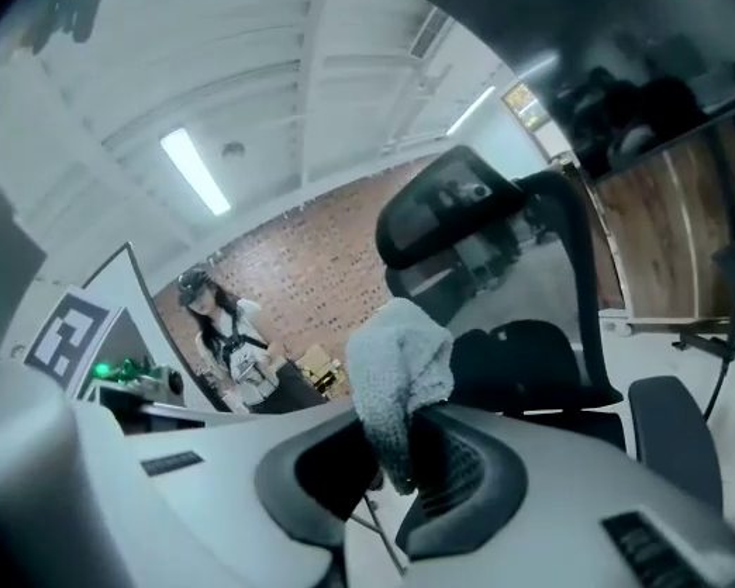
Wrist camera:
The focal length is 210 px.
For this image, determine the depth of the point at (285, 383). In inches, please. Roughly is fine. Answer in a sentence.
The estimated depth of the point at (285, 383) from the camera is 43 in.

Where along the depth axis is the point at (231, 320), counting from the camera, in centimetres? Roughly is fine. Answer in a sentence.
Relative to the camera, the point at (231, 320) sits at a depth of 112 cm.

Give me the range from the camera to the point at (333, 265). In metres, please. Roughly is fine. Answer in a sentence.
Measured from the camera, the point at (333, 265) is 3.19 m away.

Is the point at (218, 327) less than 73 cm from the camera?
no

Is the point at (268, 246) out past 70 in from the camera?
yes

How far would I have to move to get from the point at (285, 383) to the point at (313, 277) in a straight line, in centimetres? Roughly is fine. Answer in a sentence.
As the crow flies, the point at (285, 383) to the point at (313, 277) is 221 cm.

